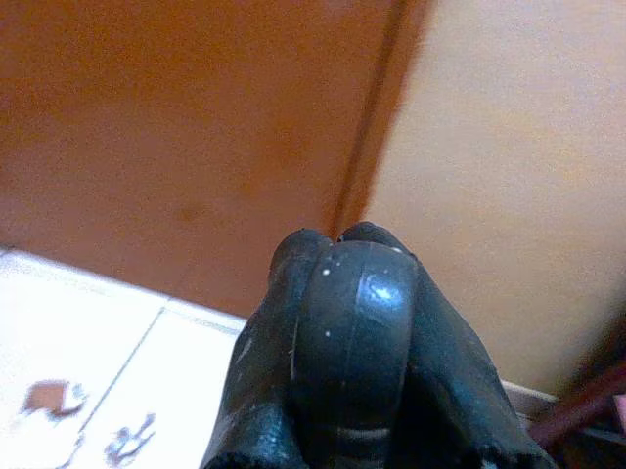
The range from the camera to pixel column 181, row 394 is 78.6 cm.
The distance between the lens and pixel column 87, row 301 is 90.2 cm.
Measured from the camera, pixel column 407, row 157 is 58.3 cm away.
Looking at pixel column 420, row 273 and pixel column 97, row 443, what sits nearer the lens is pixel column 420, row 273.
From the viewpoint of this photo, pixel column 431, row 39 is 47.8 cm away.
